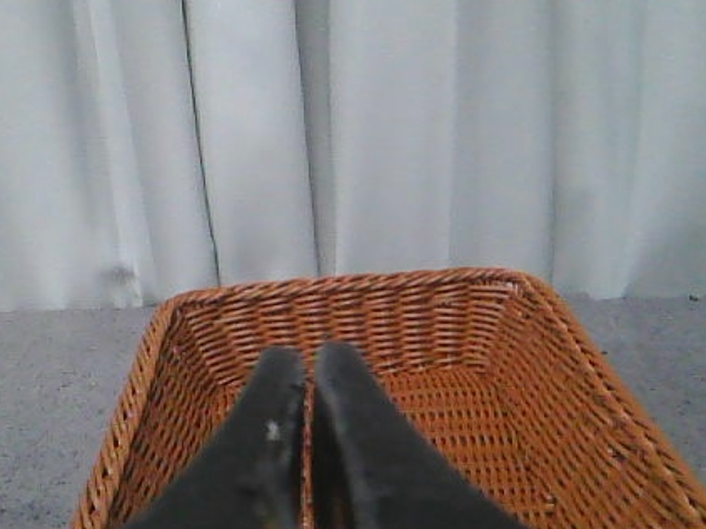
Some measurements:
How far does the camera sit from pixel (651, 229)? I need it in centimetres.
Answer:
63.2
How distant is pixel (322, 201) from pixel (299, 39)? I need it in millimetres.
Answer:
126
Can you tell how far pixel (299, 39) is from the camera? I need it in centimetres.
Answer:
59.5
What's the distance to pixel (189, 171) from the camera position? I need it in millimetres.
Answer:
615
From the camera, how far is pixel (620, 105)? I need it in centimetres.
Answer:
61.5
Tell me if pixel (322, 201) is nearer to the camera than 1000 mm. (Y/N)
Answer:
Y
